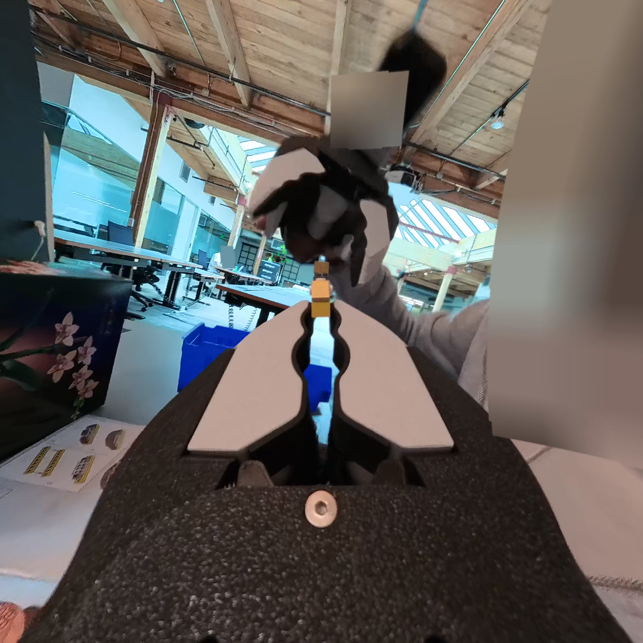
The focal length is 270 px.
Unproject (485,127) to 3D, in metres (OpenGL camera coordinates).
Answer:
(1.998, 2.374, -3.294)

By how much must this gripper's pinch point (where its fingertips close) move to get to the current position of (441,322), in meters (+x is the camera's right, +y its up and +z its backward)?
(0.186, -0.010, -0.274)

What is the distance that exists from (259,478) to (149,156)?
5.41 metres

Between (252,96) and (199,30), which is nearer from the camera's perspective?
(199,30)

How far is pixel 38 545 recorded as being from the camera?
20.8 centimetres

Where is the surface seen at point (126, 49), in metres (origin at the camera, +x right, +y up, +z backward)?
(-2.750, 3.831, -3.803)

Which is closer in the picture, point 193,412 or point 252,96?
point 193,412

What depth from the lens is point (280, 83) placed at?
12.033ft

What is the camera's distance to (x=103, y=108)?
441.9 centimetres

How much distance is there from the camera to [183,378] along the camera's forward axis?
47.6cm

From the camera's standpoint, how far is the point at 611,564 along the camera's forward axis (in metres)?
0.15

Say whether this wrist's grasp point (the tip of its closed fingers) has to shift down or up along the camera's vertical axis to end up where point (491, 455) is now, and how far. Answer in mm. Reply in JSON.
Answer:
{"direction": "down", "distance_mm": 39}

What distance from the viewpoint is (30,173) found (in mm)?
357

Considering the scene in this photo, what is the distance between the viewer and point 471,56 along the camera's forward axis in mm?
2387

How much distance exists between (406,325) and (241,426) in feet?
1.32

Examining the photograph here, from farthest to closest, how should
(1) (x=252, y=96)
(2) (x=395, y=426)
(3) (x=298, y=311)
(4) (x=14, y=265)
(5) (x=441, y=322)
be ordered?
(1) (x=252, y=96) > (5) (x=441, y=322) > (4) (x=14, y=265) > (3) (x=298, y=311) > (2) (x=395, y=426)

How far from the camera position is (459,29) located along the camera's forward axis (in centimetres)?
234.2

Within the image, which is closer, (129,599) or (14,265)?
(129,599)

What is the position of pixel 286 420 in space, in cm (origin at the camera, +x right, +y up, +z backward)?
(-0.9, -2.6, -7.0)

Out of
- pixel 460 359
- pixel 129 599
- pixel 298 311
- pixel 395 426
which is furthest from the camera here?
pixel 460 359

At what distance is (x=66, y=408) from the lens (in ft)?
1.08

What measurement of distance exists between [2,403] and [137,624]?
345 mm

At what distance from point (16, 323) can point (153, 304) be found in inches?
174.20

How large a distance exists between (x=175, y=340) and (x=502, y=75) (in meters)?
3.73

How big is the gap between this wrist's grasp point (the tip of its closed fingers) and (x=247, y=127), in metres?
5.04

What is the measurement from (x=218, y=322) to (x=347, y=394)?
4484 millimetres

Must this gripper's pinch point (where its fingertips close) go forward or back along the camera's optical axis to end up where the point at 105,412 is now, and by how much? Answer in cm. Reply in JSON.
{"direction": "forward", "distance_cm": 24.2}
